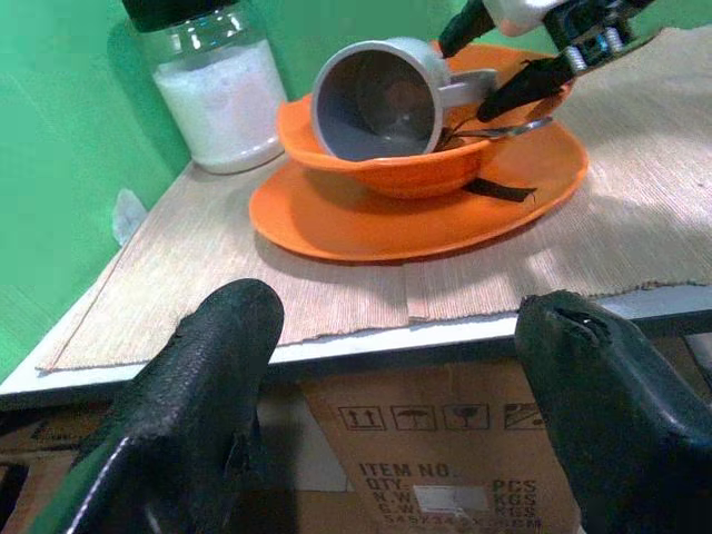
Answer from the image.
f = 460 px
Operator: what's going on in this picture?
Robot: a grey mug is lying on its side in an orange bowl on an orange plate, on a table with a beige mat and a jar of white stuff, with robot gripper fingers in view.
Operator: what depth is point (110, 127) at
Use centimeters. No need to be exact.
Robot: about 37 centimeters
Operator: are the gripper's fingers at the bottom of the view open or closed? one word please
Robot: open
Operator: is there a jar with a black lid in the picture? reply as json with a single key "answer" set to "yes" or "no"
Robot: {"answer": "yes"}
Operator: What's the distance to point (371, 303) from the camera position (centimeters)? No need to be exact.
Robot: about 25 centimeters
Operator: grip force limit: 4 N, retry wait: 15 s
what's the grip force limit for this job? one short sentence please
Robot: the grip force limit is 4 N.
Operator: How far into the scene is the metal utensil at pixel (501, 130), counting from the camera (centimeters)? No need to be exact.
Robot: about 25 centimeters
